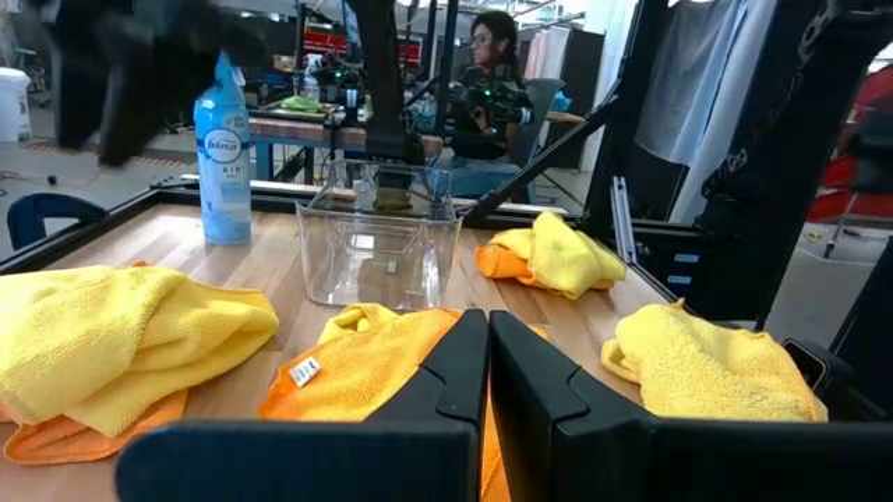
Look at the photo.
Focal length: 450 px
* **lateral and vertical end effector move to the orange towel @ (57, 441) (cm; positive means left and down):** (+25.0, +14.5)
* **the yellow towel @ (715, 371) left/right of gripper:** right
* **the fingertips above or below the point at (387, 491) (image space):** above
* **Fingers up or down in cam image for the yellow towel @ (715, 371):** down
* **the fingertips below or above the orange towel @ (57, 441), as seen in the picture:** above
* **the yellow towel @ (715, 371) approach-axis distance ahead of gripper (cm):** 17.7
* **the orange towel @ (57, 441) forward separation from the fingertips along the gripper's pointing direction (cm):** 12.1
